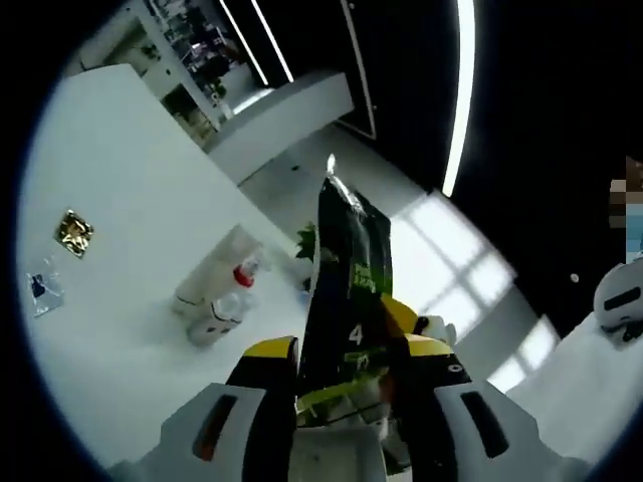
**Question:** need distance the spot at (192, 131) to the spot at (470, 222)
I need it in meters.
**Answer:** 4.20

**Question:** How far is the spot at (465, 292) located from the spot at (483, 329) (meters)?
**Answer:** 0.52

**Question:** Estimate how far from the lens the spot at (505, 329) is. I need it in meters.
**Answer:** 1.84

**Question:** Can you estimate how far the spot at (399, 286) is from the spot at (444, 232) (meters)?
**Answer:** 0.92

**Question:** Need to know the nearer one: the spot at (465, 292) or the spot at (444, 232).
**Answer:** spot at (465, 292)

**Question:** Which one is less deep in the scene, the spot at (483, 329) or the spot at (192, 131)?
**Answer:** spot at (483, 329)

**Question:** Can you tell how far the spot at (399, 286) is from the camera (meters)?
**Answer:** 2.35

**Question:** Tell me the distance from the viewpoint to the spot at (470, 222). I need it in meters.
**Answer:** 2.46

